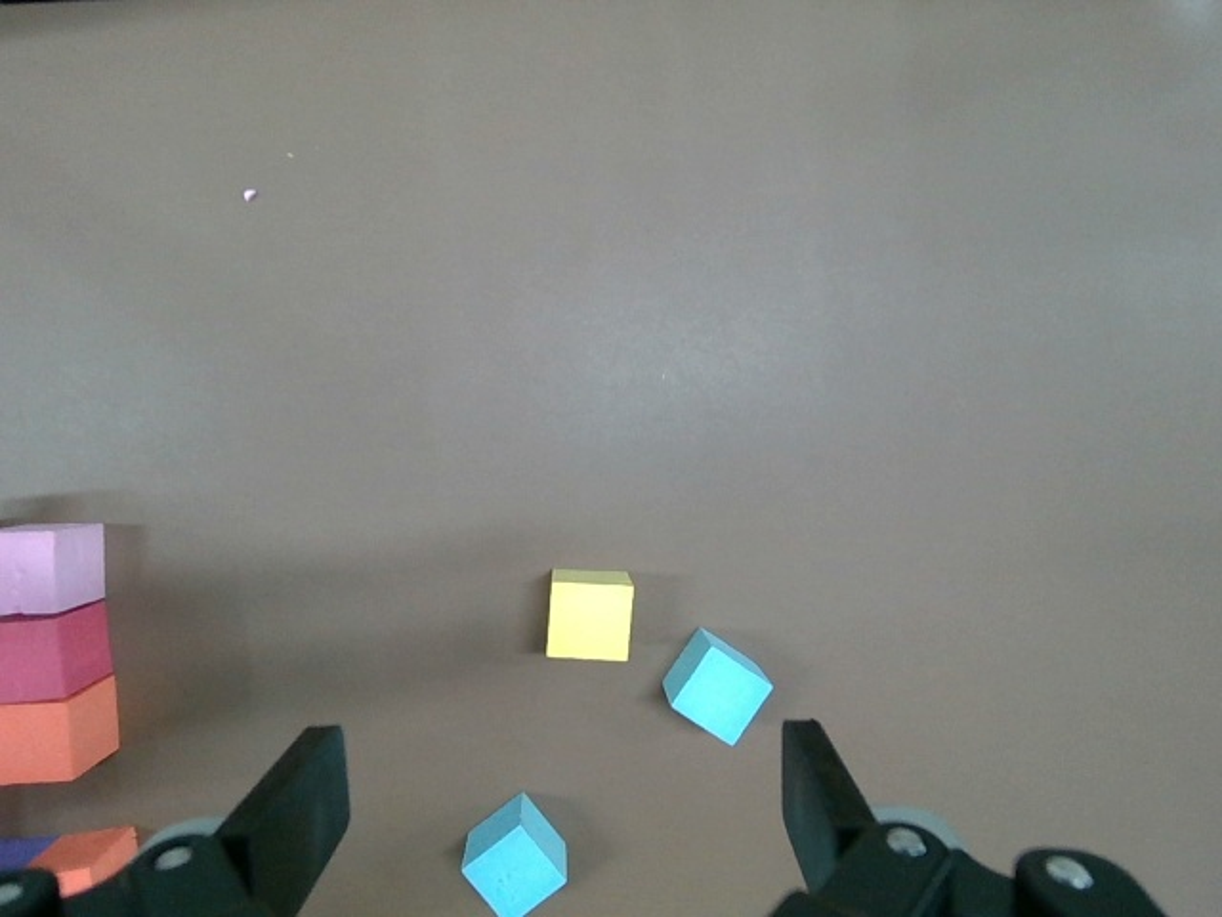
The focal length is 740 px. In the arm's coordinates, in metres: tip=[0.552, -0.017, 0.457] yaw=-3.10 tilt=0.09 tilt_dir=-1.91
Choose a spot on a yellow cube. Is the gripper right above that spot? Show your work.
Yellow cube: at (592, 600)
Spot straight below the gripper: (580, 513)
Gap right in the image ≈ 0.008 m
Gap up in the image ≈ -0.061 m
Image right, in the arm's axes = (cos(yaw), sin(yaw)) = (cos(-3.10), sin(-3.10)) = (-0.999, -0.042)
Image up, in the arm's axes = (-sin(yaw), cos(yaw)) = (0.042, -0.999)
Move = gap right × image right + gap up × image up = 0.008 × (-0.999, -0.042) + (-0.061) × (0.042, -0.999) = (-0.011, 0.061) m
Goal = tip + move = (0.552, -0.017) + (-0.011, 0.061) = (0.541, 0.044) m
Distance to move = √((-0.011)² + 0.061²) = 0.062 m
Lined up (within 0.02 m)? 0.062 ≥ 0.02, so no
